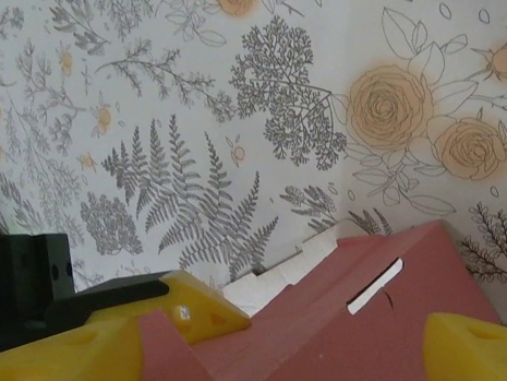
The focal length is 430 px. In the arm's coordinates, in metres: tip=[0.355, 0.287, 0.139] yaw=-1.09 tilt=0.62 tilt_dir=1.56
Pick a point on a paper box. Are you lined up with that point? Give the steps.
Paper box: at (318, 367)
Spot straight below the gripper: (423, 211)
Offset right in the picture ≈ -0.002 m
Offset up in the picture ≈ -0.021 m
Picture right, in the arm's axes = (cos(yaw), sin(yaw)) = (cos(-1.09), sin(-1.09)) = (0.462, -0.887)
Picture up, in the arm's axes = (-sin(yaw), cos(yaw)) = (0.887, 0.462)
Move = offset right × picture right + offset up × picture up = -0.002 × (0.462, -0.887) + (-0.021) × (0.887, 0.462) = (-0.020, -0.008) m
Target = tip + move = (0.355, 0.287) + (-0.020, -0.008) = (0.335, 0.279) m
Length of the move = √((-0.020)² + (-0.008)²) = 0.022 m
Lined up (within 0.02 m)? 0.022 ≥ 0.02, so no
